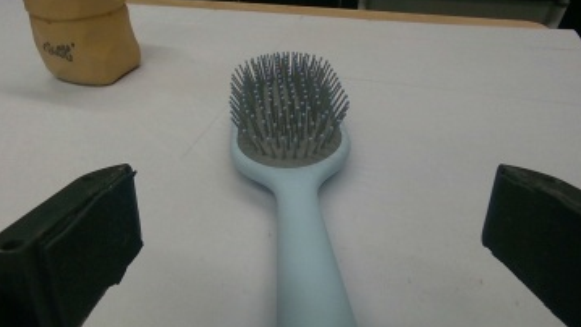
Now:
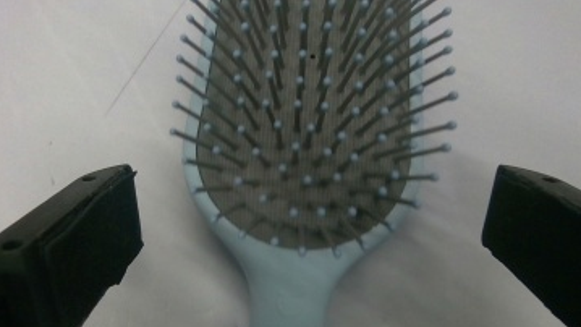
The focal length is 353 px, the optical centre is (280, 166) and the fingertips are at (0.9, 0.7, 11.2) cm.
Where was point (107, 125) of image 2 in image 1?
[182, 163]
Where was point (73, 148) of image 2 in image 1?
[163, 174]
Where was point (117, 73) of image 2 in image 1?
[185, 144]
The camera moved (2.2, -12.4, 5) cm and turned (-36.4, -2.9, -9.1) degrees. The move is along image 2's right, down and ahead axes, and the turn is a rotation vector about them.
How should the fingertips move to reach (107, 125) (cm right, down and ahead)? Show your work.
In image 1: (182, 163)
Lens distortion: small
Corrected for the turn = (182, 163) rotated by (36.4, 2.9, 9.1) degrees = (202, -116)
Disparity in y = -116 - 125 = -241 px
Pixels from centre = -116 - 166 = -282 px
Depth = (focal length × move down - pixels from centre × move ahead) / disparity = (353 × (-12.4) - (-282) × 5) / (-241) = (-4377.2 - (-1410)) / (-241) = -2967.2 / (-241) = 12.3 cm
Right of the camera = (x - centre x) × depth / focal length = (107 - 280) × 12.3 / 353 = -6.0 cm
Down from the camera = (y - centre y) × depth / focal length = (125 - 166) × 12.3 / 353 = -1.4 cm
Offset = (right, down, depth) - fingertips = (-6.0, -1.4, 12.3) - (0.9, 0.7, 11.2) = (-6.9, -2.1, 1.1) cm
If I closed now, would that point be between the fingertips? no
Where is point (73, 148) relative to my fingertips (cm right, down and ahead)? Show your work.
In image 1: (163, 174)
Lens distortion: small
Corrected for the turn = (163, 174) rotated by (36.4, 2.9, 9.1) degrees = (179, -103)
Disparity in y = -103 - 148 = -251 px
Pixels from centre = -103 - 166 = -269 px
Depth = (focal length × move down - pixels from centre × move ahead) / disparity = (353 × (-12.4) - (-269) × 5) / (-251) = (-4377.2 - (-1345)) / (-251) = -3032.2 / (-251) = 12.1 cm
Right of the camera = (x - centre x) × depth / focal length = (73 - 280) × 12.1 / 353 = -7.1 cm
Down from the camera = (y - centre y) × depth / focal length = (148 - 166) × 12.1 / 353 = -0.6 cm
Offset = (right, down, depth) - fingertips = (-7.1, -0.6, 12.1) - (0.9, 0.7, 11.2) = (-8.0, -1.3, 0.9) cm
If I closed now, would that point be between the fingertips? no
